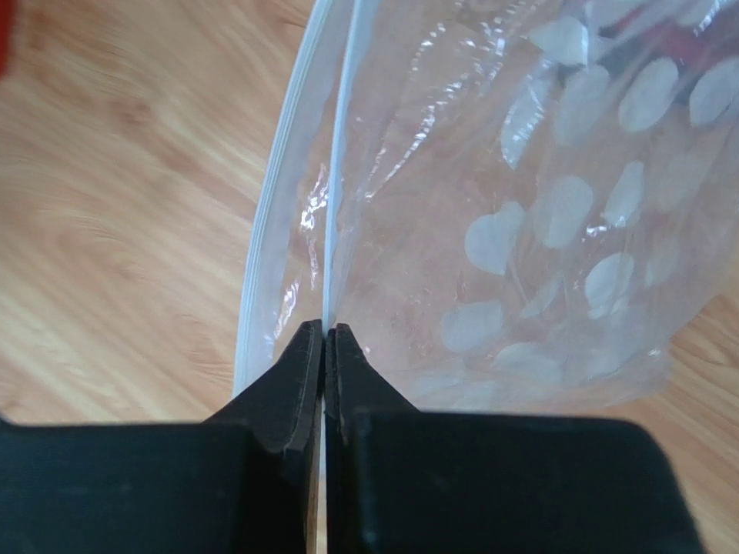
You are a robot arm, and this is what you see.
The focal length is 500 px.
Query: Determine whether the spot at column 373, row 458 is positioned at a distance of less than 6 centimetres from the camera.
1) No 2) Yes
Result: 2)
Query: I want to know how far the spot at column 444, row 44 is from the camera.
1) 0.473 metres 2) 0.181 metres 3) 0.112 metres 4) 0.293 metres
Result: 4)
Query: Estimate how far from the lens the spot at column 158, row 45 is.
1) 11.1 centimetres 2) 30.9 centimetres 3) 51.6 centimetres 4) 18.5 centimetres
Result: 2)
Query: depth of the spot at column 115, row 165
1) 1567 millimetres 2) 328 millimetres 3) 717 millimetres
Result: 2)
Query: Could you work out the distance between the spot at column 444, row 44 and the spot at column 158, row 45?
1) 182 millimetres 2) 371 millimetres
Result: 1)
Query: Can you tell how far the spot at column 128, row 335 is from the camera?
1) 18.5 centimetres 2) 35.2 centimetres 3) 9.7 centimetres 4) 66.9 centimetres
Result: 2)
